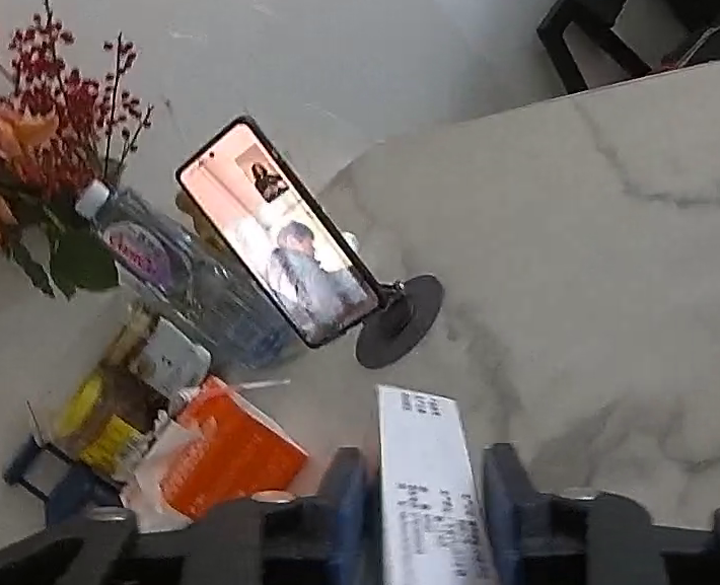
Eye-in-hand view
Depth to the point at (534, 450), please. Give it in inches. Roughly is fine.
15 in
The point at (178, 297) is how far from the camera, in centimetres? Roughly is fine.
67 cm
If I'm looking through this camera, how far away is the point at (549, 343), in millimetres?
435 mm
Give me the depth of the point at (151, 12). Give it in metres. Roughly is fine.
0.80 m
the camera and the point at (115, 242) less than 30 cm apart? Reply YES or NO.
NO
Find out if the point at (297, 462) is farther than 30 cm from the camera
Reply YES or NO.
YES
